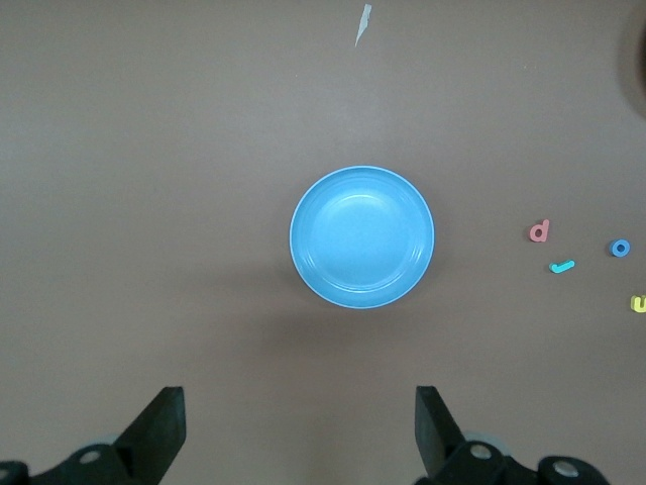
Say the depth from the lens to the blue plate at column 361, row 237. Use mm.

553 mm

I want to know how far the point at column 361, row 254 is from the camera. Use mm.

556 mm

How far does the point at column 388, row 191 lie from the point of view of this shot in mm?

540 mm

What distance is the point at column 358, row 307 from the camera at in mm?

549 mm

